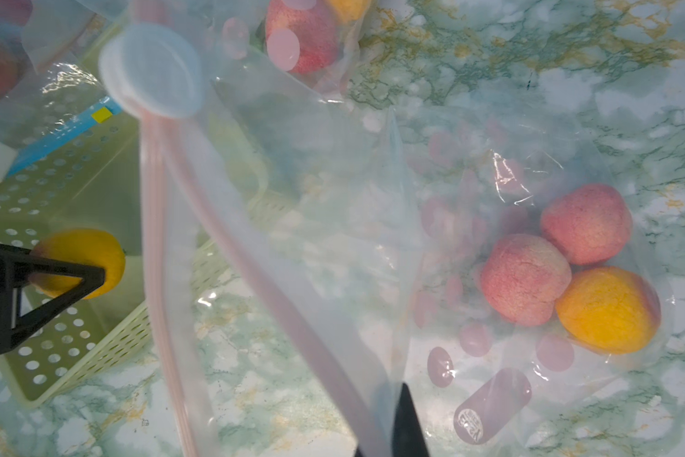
Is it a mistake to try to cover the bag seen at (544,298) with a cloth cut exactly to the outline of the yellow fruit seen at (608,304)? Yes.
To turn away from the bag seen at (544,298), should the wrist camera pan right or left? Left.
